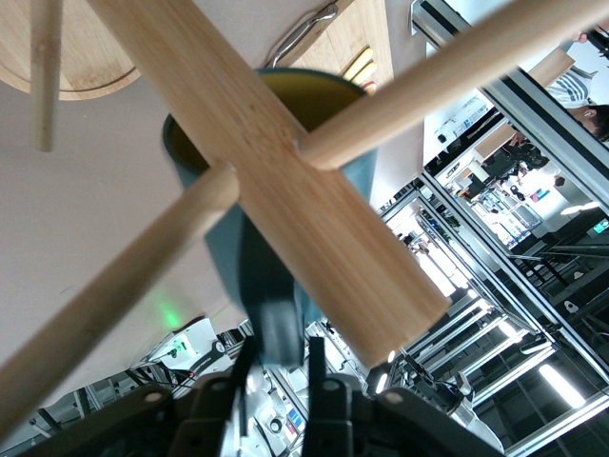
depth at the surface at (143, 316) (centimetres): 85.9
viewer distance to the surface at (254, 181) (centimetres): 8.0
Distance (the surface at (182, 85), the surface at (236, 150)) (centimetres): 2.2
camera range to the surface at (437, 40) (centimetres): 53.2
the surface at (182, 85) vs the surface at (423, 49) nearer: surface at (182, 85)
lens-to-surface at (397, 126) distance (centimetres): 6.9
